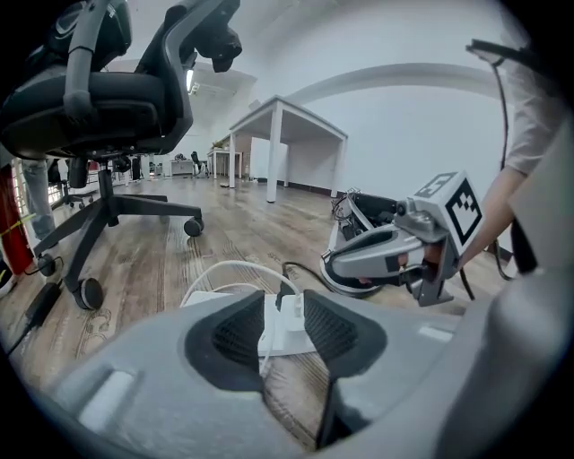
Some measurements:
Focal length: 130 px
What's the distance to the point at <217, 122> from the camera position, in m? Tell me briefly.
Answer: The camera sees the point at <217, 122> at a depth of 4.03 m.
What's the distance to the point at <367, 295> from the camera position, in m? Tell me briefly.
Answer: The camera sees the point at <367, 295> at a depth of 0.25 m.
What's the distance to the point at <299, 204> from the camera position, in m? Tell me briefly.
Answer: The camera sees the point at <299, 204> at a depth of 1.00 m.
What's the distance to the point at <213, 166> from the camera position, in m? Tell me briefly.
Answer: The camera sees the point at <213, 166> at a depth of 3.17 m.
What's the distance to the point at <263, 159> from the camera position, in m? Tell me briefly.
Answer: The camera sees the point at <263, 159> at a depth of 2.56 m.
